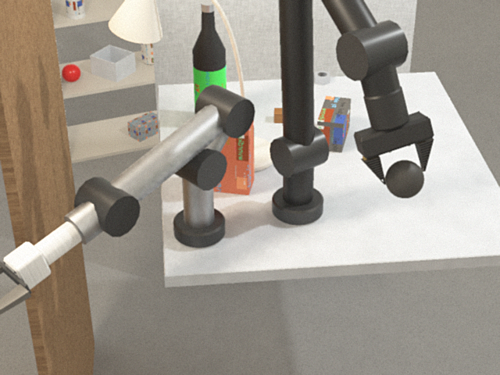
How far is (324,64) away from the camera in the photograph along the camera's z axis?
2.733m

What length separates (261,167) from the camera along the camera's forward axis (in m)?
2.077

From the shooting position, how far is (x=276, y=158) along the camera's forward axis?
1.874 meters

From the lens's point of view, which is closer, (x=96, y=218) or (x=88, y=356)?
(x=96, y=218)

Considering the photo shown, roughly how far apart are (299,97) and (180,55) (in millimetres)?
954

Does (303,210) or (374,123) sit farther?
(303,210)

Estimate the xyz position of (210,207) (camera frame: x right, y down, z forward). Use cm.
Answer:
(-7.6, 3.8, 184.1)

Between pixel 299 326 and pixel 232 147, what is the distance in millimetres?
1152

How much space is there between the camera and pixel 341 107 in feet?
7.096

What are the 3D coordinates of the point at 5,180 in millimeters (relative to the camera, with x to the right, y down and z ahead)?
(-418, -13, 1625)

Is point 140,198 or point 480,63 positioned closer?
point 140,198

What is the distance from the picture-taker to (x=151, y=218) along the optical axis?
343.9 centimetres

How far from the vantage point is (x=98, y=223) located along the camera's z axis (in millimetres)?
1610

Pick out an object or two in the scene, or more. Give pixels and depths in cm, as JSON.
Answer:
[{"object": "nut", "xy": [322, 77], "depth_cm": 240.5}, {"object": "box", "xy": [335, 121], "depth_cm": 211.0}]

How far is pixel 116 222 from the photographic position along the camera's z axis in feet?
5.307

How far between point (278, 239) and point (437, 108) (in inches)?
25.99

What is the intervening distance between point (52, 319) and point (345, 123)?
770 mm

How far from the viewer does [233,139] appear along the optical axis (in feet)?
6.352
